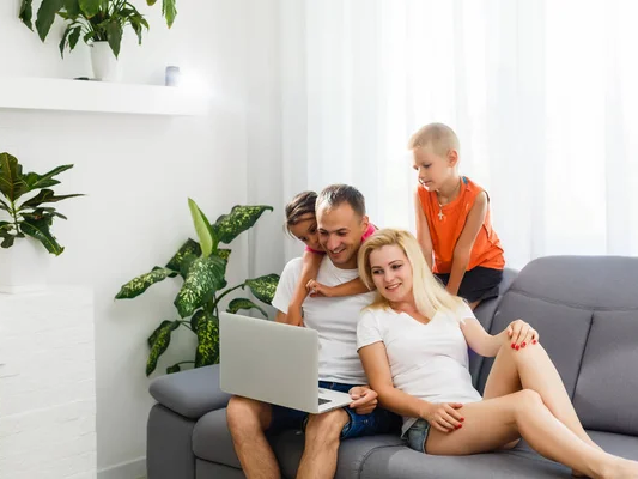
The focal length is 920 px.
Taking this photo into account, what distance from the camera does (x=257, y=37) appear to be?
409 cm

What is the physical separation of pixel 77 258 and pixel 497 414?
6.00ft

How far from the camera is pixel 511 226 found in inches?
127

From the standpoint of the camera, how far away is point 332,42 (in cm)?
378

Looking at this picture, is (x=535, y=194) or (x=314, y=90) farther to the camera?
(x=314, y=90)

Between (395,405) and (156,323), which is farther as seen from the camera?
(156,323)

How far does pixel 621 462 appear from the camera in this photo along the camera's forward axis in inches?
84.1

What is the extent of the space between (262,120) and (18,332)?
5.00 feet

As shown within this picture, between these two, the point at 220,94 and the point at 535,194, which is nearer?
the point at 535,194

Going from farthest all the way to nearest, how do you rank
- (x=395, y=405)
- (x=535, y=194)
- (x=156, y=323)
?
(x=156, y=323)
(x=535, y=194)
(x=395, y=405)

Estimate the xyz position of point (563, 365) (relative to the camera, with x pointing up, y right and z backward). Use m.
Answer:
(-0.38, 0.74, -2.79)

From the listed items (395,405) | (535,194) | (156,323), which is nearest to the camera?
(395,405)

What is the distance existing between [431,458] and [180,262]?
161 cm

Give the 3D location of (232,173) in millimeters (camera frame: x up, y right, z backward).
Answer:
(295, -383, -4103)

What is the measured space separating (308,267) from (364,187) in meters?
0.78

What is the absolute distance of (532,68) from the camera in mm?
3112

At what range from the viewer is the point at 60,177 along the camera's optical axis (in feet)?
11.4

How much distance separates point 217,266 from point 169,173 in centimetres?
51

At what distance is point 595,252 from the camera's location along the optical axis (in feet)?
10.1

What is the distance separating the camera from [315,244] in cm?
298

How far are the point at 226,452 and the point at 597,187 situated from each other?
147cm

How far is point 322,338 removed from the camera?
2.97 meters

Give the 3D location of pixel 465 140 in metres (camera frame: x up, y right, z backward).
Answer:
(0.35, 0.52, -3.31)
